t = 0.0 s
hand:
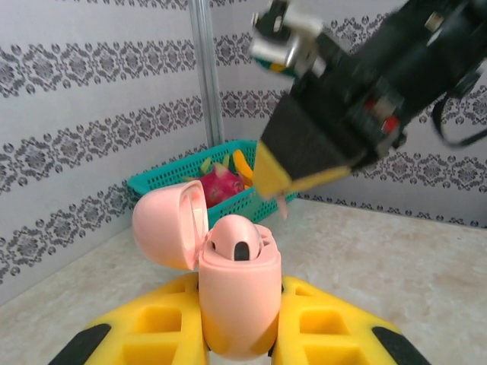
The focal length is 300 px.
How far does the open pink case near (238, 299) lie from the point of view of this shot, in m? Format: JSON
{"result_m": 0.064}
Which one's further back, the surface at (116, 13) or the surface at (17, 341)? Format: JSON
{"result": "surface at (116, 13)"}
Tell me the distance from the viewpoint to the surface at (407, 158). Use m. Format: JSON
{"result_m": 0.627}
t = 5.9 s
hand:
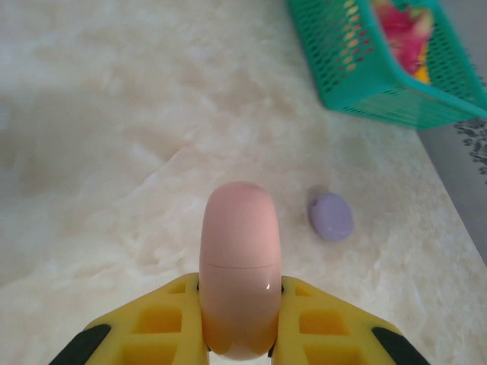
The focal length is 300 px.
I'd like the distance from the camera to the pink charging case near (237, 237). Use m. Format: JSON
{"result_m": 0.074}
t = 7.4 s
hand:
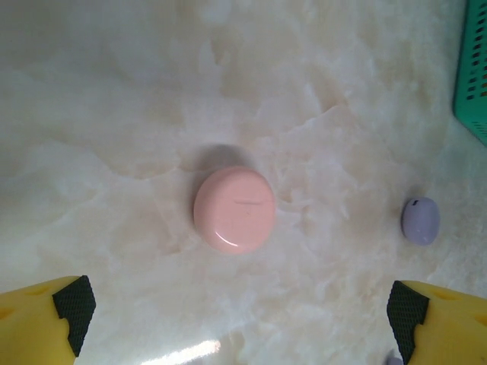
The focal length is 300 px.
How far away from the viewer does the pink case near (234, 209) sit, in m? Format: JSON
{"result_m": 0.157}
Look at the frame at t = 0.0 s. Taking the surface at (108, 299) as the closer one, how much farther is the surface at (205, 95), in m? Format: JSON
{"result_m": 0.349}
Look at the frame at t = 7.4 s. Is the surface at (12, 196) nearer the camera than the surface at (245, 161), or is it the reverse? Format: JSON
{"result": "surface at (12, 196)"}
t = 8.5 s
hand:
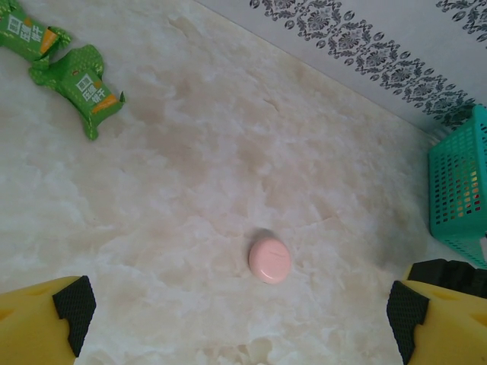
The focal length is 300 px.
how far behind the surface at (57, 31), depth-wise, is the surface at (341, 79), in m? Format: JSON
{"result_m": 0.226}
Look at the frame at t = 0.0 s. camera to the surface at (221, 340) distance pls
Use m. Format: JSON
{"result_m": 0.063}
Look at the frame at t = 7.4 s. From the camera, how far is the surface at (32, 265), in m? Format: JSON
{"result_m": 0.124}
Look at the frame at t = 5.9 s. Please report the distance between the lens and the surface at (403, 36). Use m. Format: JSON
{"result_m": 0.383}
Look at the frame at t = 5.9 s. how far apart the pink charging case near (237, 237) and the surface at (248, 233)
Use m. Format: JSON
{"result_m": 0.003}
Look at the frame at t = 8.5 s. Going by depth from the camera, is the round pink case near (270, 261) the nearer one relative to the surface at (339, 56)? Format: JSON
{"result": true}
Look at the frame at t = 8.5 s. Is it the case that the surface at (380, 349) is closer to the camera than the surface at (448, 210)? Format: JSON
{"result": true}
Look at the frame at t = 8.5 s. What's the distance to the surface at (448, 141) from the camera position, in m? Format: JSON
{"result_m": 0.546}
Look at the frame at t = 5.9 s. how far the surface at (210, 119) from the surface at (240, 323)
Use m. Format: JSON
{"result_m": 0.219}
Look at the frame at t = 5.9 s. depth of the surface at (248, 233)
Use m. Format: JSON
{"result_m": 0.074}
